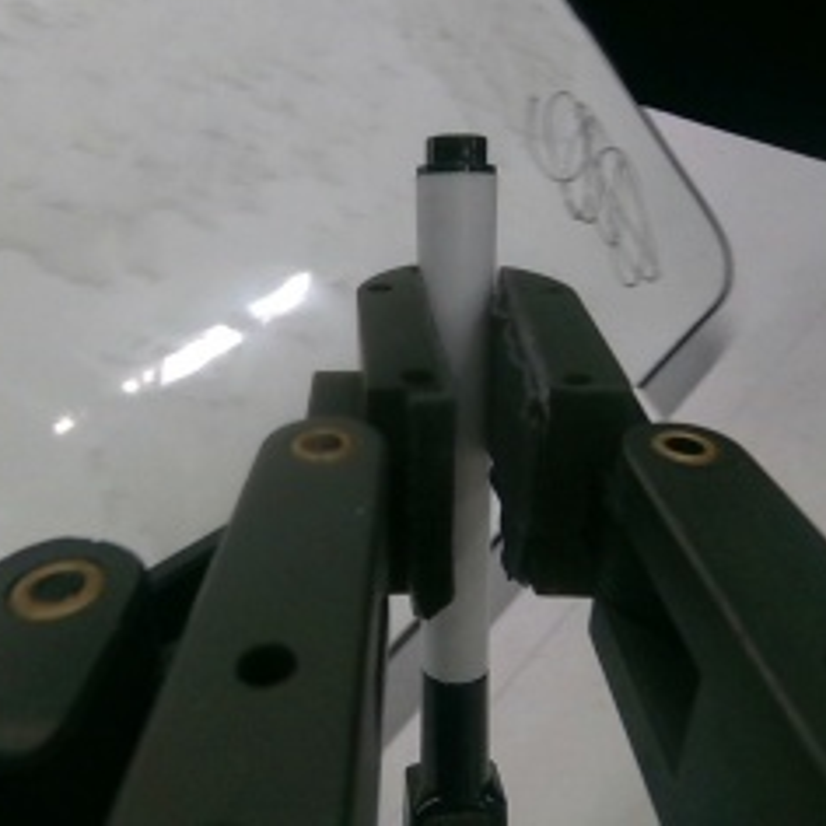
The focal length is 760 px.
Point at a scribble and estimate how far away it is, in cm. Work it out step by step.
Position in the image: (582, 162)
Opposite edges: (543, 99), (657, 276)
Apparent span = sqrt((657 - 543)^2 + (276 - 99)^2) = 211 px
Physical span: about 8.6 cm
Distance = focal length * physical span / apparent span = 760 * 8.6 / 211 = 31.0 cm
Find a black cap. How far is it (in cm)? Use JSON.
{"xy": [453, 152], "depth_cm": 10.4}
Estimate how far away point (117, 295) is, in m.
0.202
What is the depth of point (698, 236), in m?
0.332
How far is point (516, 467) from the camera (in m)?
0.094
